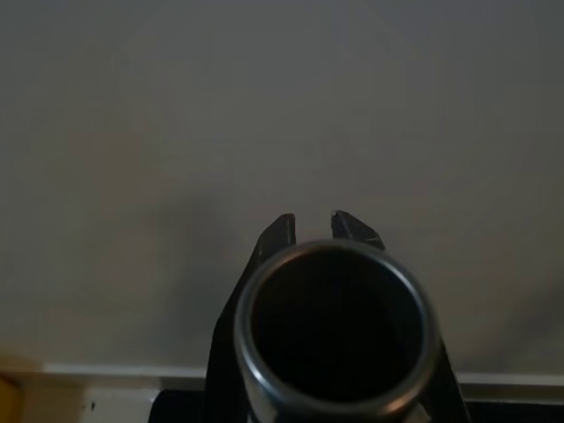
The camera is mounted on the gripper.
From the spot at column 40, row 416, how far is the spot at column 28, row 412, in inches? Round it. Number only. 1
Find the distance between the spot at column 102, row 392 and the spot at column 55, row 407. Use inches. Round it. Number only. 4
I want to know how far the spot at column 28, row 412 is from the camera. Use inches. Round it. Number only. 35
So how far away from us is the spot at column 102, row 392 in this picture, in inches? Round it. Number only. 34
